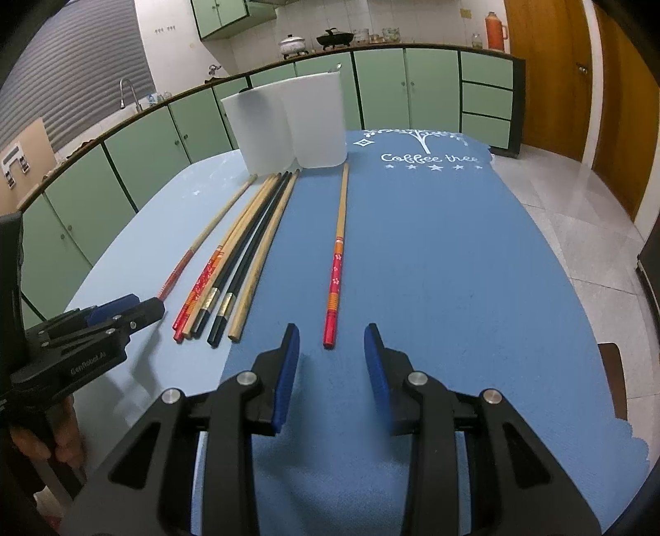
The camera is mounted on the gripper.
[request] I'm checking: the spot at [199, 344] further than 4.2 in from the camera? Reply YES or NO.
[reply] YES
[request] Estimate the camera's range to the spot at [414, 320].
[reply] It's about 14.0 cm away.
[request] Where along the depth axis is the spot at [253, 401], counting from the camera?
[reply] It's roughly 6.9 cm from the lens.
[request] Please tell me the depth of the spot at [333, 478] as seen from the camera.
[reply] Estimated at 8.7 cm.
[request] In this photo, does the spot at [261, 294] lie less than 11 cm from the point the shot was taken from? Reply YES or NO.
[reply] NO
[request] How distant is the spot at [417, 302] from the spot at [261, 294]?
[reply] I'd say 10.5 cm.
